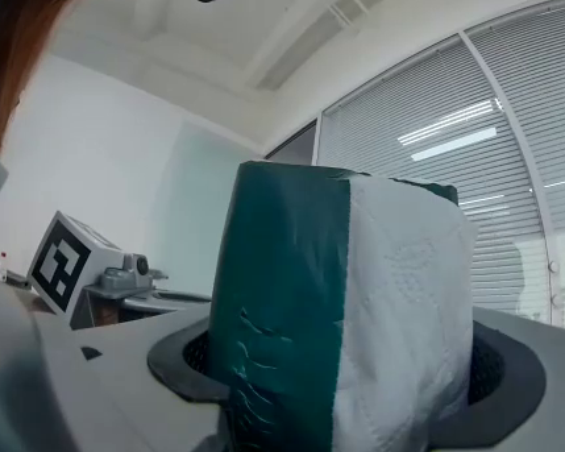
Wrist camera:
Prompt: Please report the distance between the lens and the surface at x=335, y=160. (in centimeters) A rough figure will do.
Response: approx. 111 centimeters

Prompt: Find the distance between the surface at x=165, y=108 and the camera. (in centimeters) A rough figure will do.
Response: approx. 153 centimeters

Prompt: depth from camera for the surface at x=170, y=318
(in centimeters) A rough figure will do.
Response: approx. 9 centimeters

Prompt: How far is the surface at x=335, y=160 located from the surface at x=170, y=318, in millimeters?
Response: approx. 1167 millimeters

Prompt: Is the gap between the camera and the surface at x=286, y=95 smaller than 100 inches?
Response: yes

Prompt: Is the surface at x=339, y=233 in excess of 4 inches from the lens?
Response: no

